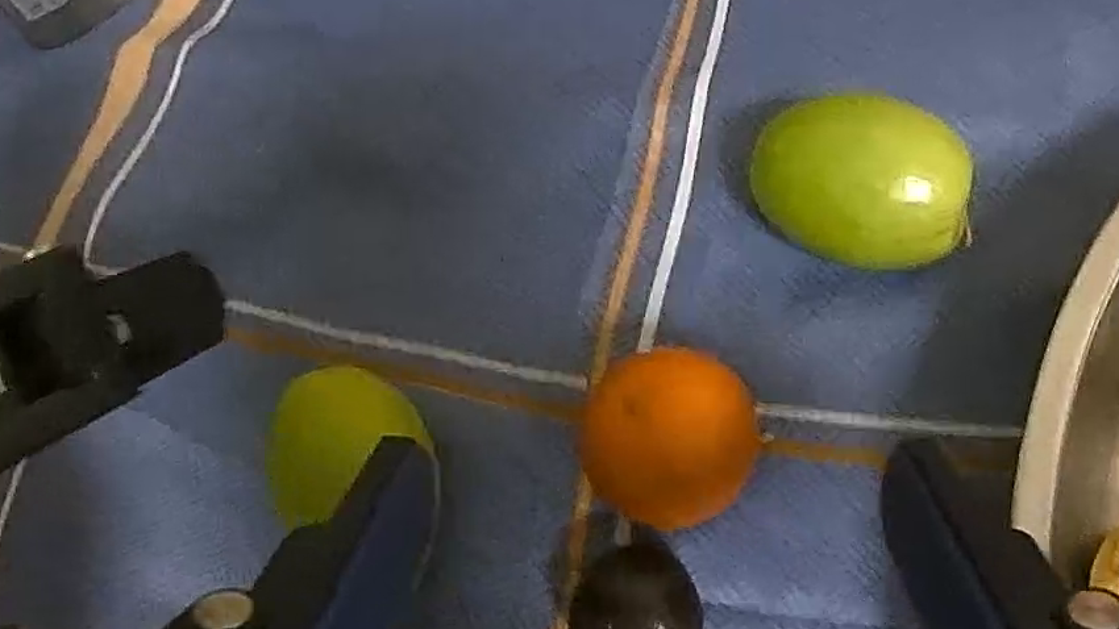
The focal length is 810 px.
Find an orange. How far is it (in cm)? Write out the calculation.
Position in the image: (672, 440)
Opposite edges: (636, 521), (701, 352)
Apparent size = sqrt((701 - 636)^2 + (521 - 352)^2) = 181 px
True size: about 3.5 cm
Distance from the camera = focal length * true size / apparent size = 810 * 3.5 / 181 = 15.7 cm
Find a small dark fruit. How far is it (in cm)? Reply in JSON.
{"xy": [636, 612], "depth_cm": 14.2}
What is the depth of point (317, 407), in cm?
16.0
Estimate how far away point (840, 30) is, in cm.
21.7
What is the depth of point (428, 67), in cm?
23.8
